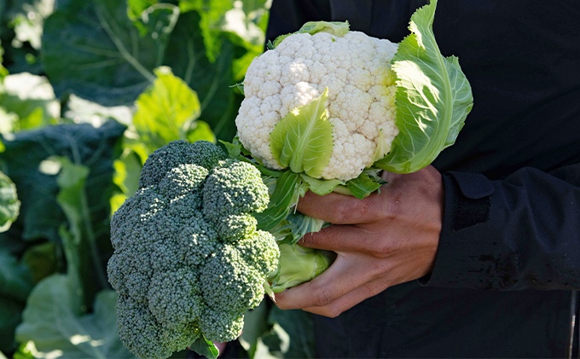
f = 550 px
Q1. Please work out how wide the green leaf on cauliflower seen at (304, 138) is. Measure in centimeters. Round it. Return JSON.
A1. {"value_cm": 5}

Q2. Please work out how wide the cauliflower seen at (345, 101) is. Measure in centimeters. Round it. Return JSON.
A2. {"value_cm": 13}

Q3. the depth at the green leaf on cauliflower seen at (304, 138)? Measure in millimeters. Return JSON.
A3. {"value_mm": 466}

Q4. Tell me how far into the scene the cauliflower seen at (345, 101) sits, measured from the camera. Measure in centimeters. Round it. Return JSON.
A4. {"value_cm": 48}

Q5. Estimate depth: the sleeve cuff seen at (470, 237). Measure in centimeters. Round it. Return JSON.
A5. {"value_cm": 51}

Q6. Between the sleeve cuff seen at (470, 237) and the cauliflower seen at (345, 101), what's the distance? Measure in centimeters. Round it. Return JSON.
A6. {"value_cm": 17}

